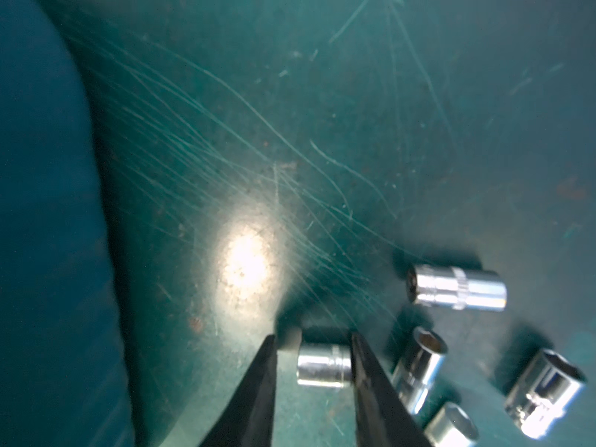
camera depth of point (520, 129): 6.9 centimeters
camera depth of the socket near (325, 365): 8.9 centimeters
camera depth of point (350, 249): 8.6 centimeters
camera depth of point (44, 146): 6.2 centimeters
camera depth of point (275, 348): 9.3 centimeters
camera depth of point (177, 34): 7.2 centimeters
